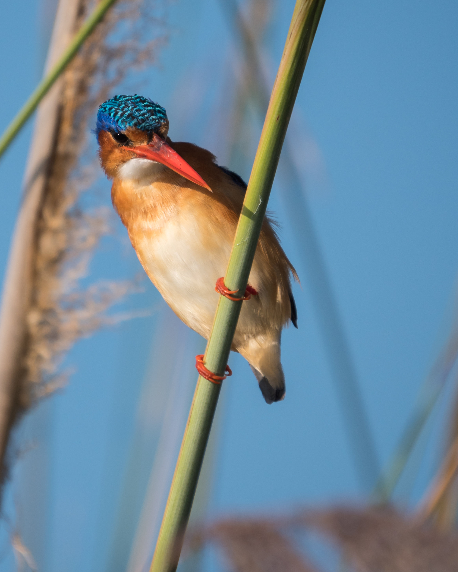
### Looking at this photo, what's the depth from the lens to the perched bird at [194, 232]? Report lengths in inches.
8

